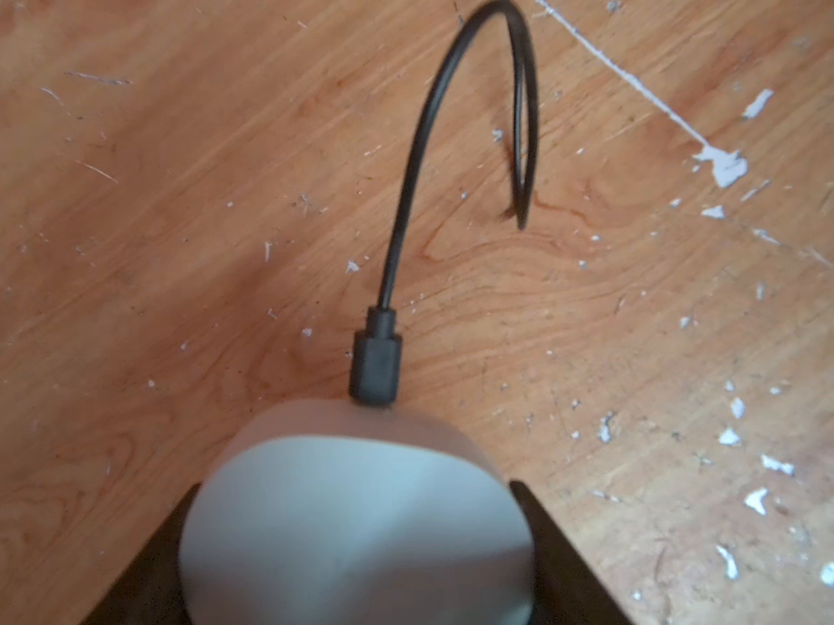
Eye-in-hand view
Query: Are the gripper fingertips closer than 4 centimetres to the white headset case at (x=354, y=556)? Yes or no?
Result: Yes
